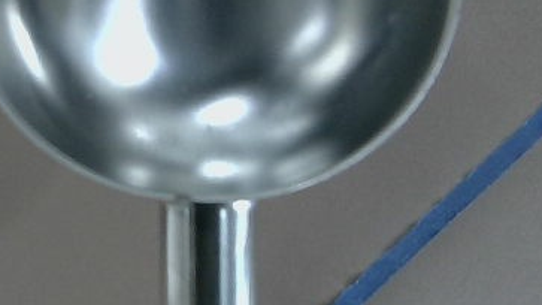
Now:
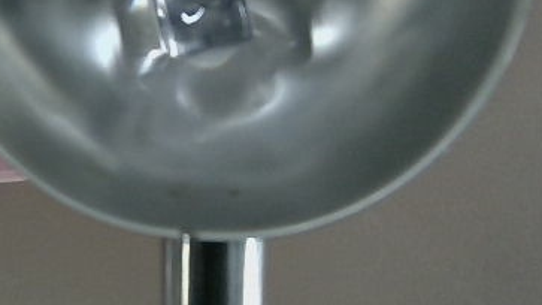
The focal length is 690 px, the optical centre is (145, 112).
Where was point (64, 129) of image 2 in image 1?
moved
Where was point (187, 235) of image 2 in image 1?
moved
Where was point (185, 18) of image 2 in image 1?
out of view
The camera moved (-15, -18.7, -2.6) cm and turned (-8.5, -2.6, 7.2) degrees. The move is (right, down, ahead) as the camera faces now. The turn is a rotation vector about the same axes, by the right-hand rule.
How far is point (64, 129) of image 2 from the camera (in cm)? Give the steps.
Same point in image 1: it moved, so can't triangulate
Depth by eye ≈ 12.7 cm
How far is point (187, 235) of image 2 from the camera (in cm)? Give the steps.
Same point in image 1: it moved, so can't triangulate
Depth by eye ≈ 11.3 cm
